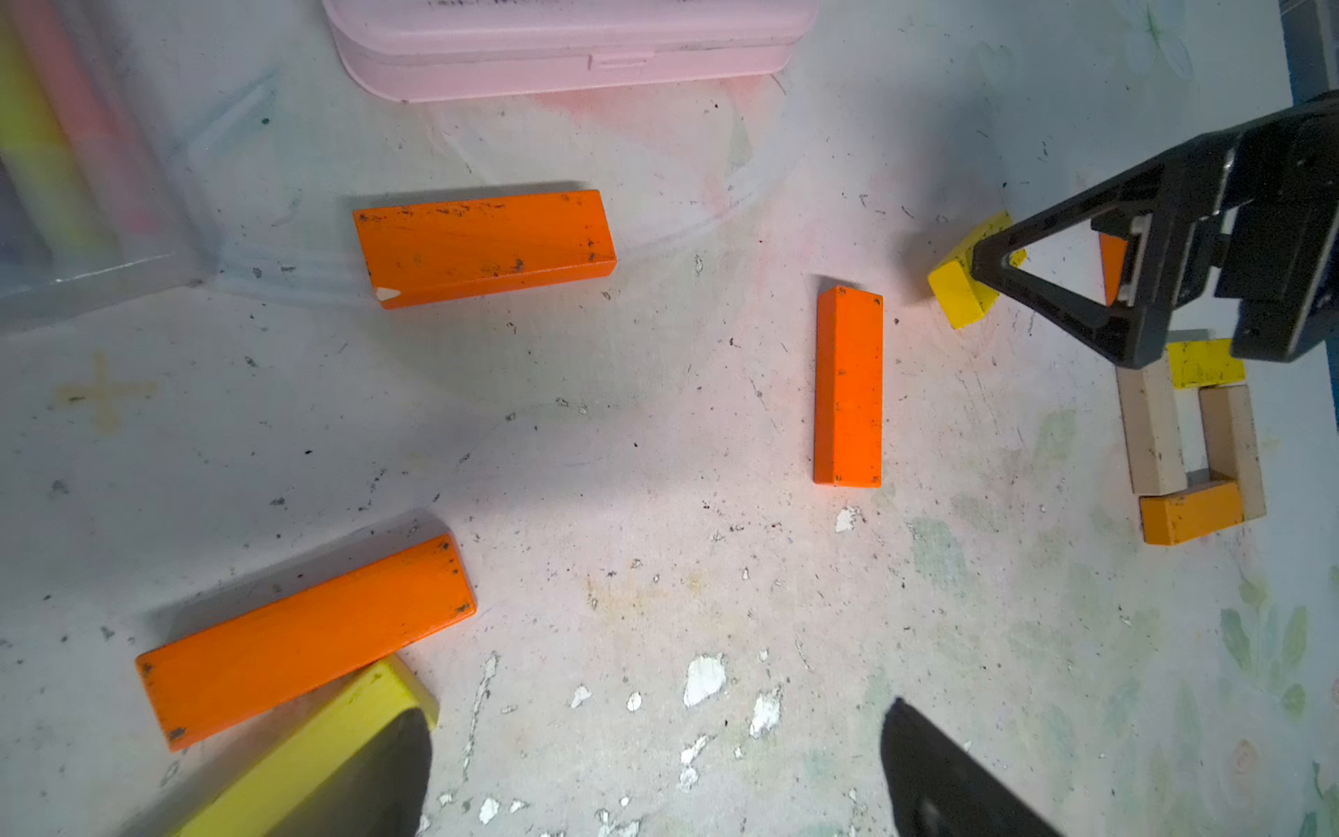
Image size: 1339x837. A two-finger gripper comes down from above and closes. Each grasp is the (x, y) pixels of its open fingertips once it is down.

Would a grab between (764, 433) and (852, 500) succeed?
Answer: No

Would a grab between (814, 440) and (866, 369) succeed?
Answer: No

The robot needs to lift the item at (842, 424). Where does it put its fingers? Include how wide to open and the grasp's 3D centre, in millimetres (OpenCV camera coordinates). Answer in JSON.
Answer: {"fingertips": [[784, 428], [893, 441]], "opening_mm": 65, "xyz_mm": [91, -6, 229]}

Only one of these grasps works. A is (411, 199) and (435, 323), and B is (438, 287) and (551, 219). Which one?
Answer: A

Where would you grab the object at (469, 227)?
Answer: [[480, 183], [513, 321]]

